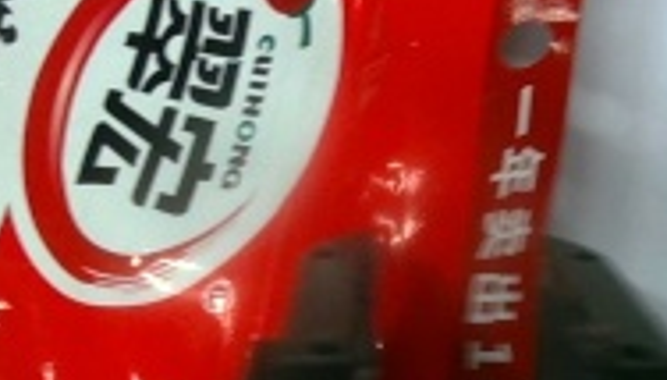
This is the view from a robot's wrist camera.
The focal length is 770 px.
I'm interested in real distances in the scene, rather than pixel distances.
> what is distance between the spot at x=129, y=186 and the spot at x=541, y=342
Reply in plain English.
It's about 8.2 centimeters.
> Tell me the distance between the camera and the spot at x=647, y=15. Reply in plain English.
Around 13.6 centimeters.
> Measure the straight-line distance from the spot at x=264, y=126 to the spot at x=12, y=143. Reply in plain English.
Roughly 4.7 centimeters in a straight line.
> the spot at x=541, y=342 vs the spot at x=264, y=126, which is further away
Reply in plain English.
The spot at x=264, y=126, I'd say.
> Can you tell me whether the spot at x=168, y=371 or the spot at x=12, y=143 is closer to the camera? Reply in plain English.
The spot at x=168, y=371.
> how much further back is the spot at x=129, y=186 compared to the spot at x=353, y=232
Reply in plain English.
Around 3.4 centimeters, I think.
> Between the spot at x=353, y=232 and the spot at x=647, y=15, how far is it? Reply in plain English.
About 7.2 centimeters.
